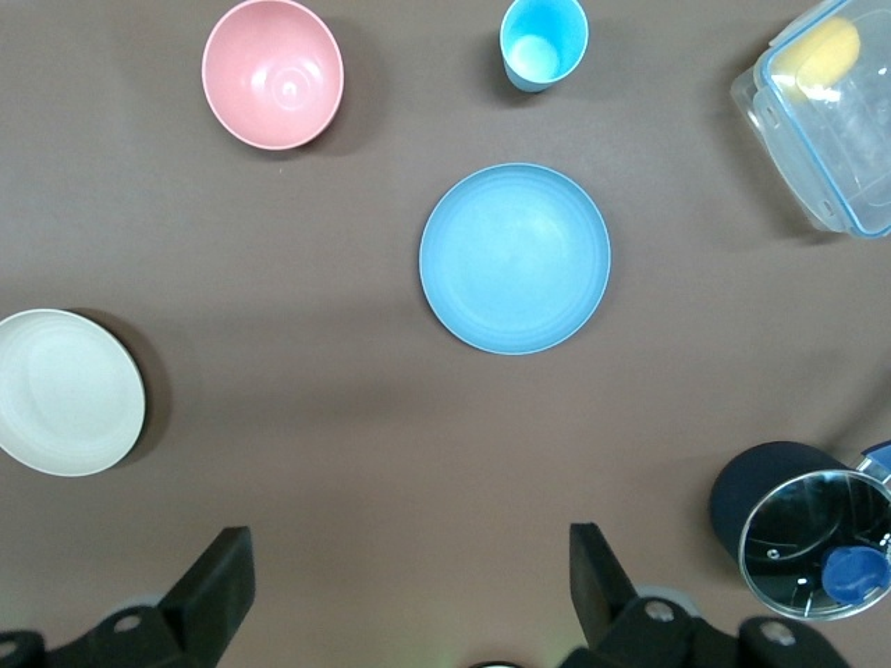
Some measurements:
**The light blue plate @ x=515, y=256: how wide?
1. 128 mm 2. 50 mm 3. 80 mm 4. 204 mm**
4

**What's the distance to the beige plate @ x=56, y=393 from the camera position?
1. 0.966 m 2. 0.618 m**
2

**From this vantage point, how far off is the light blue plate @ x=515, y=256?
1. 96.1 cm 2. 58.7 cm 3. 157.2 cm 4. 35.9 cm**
2

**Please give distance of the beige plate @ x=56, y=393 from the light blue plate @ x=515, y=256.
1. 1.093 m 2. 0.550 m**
2

